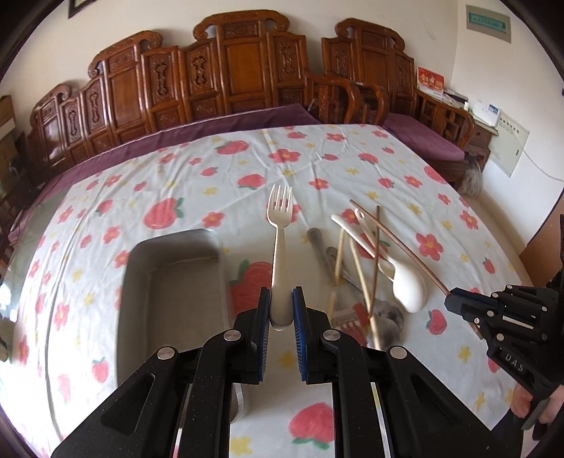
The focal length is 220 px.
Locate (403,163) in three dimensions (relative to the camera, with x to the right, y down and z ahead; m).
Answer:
(0.299, -0.187, 0.451)

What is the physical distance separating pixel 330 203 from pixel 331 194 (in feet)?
0.087

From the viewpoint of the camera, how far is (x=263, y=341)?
0.081 meters

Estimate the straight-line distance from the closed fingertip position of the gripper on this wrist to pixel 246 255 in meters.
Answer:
0.160

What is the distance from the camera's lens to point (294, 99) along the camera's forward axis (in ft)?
3.427

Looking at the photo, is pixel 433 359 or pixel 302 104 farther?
pixel 302 104

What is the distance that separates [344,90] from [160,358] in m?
0.970

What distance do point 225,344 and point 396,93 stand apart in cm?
162.5

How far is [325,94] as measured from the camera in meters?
0.807

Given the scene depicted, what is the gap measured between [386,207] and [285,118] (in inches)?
31.16

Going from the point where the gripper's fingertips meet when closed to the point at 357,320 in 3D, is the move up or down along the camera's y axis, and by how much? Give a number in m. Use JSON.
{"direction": "down", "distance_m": 0.056}

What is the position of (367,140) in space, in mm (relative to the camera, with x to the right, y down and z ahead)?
(242, -281, 529)

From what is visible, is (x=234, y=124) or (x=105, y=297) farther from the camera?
(x=234, y=124)

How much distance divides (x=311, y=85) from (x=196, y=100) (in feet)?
2.036

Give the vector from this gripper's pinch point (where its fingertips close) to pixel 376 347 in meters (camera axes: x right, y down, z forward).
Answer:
(0.099, 0.078, 0.061)

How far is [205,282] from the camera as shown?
255 mm

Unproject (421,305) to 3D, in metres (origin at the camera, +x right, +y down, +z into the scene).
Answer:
(0.175, 0.083, 0.223)

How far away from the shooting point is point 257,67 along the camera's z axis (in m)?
0.894

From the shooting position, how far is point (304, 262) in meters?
0.275

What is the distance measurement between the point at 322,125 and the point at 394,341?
1.981 ft

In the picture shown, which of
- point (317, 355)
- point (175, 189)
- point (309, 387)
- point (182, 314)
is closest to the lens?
point (317, 355)

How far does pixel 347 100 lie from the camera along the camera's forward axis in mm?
722

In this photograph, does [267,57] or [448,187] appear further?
[267,57]

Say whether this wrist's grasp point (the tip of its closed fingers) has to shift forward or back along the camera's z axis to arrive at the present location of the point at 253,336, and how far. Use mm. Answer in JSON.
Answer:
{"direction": "back", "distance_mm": 47}

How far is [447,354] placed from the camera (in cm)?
17.9

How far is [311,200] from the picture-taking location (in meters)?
0.353

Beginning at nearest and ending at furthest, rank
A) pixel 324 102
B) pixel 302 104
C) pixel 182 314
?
pixel 182 314
pixel 324 102
pixel 302 104
